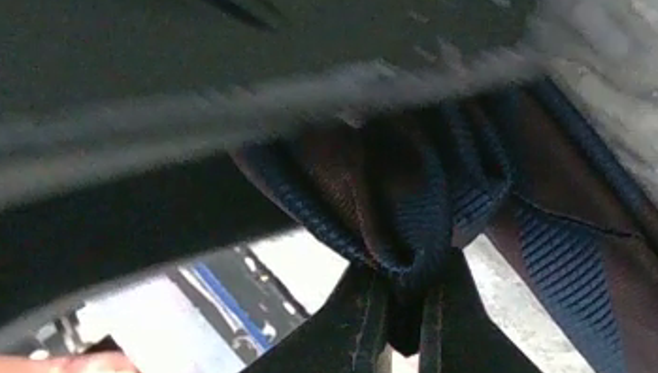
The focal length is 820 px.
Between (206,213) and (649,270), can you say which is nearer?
(649,270)

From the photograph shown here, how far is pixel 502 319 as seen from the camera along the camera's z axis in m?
0.191

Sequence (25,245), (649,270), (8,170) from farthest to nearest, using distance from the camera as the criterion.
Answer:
(25,245) → (649,270) → (8,170)

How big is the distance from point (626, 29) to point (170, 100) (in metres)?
0.064

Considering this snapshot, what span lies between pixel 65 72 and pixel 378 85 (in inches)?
1.29

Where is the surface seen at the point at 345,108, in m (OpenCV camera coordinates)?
(0.002, -0.009, 0.094)

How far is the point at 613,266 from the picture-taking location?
137 mm

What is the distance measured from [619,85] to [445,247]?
1.50 inches

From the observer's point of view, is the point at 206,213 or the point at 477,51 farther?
the point at 206,213

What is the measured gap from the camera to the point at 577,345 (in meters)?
0.159

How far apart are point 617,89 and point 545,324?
7.4 centimetres

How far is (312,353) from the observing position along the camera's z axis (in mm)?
94

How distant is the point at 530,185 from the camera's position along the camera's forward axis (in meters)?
0.142

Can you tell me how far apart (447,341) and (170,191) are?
0.311 feet

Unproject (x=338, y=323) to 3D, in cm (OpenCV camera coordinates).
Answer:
(0.2, 1.7, 10.4)

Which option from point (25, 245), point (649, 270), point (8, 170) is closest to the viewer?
point (8, 170)

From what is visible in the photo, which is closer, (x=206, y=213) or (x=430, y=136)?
(x=430, y=136)

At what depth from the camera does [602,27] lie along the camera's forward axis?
114 mm

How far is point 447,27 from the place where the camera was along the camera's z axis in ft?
0.317

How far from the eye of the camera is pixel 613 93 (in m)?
0.120

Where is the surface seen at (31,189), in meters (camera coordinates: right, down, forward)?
(-0.029, 0.000, 0.087)

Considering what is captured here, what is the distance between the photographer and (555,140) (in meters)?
0.131

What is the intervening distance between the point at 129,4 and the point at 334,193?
63 mm
